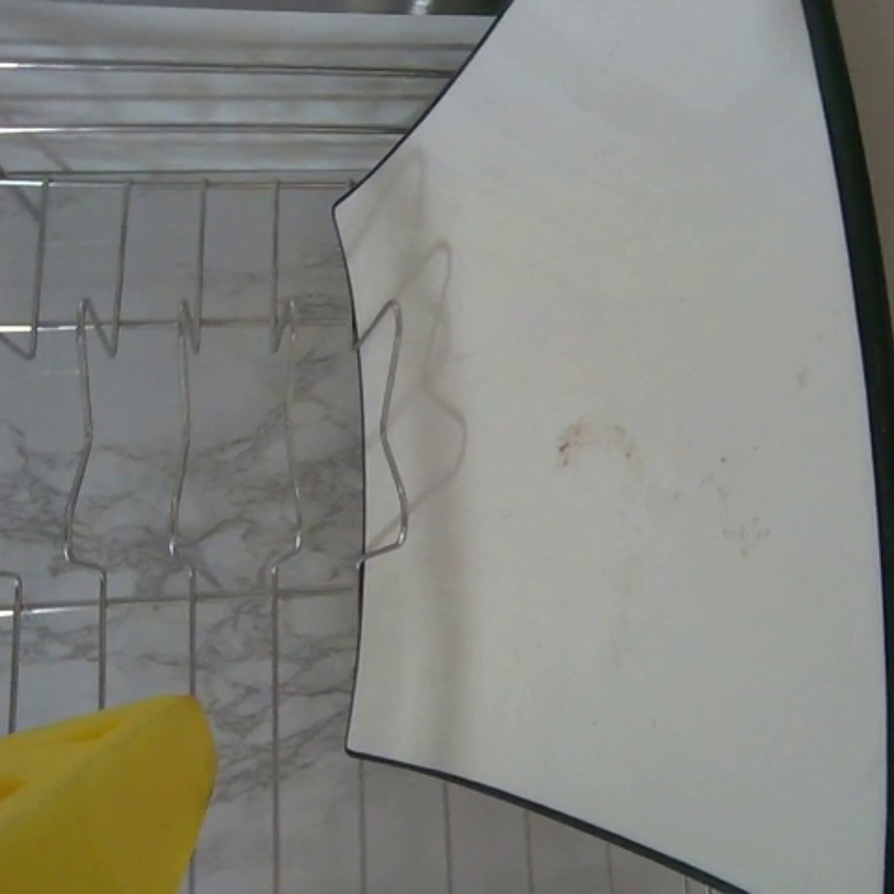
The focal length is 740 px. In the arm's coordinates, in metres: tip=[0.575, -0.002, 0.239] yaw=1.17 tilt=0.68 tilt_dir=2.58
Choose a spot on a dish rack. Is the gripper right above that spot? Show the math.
Dish rack: at (159, 485)
Going straight down, the gripper lands at: (509, 683)
Error right in the picture ~ -0.139 m
Error up in the picture ~ 0.071 m
Picture right, in the arm's axes = (cos(yaw), sin(yaw)) = (cos(1.17), sin(1.17)) = (0.390, 0.921)
Picture up, in the arm's axes = (-sin(yaw), cos(yaw)) = (-0.921, 0.390)
Move = error right * picture right + error up * picture up = -0.139 * (0.390, 0.921) + 0.071 * (-0.921, 0.390) = (-0.120, -0.100) m
New position = tip + move = (0.575, -0.002) + (-0.120, -0.100) = (0.455, -0.102) m
Distance to move = sqrt((-0.120)**2 + (-0.100)**2) = 0.156 m
Lined up (within 0.02 m)? 0.156 >= 0.02, so no
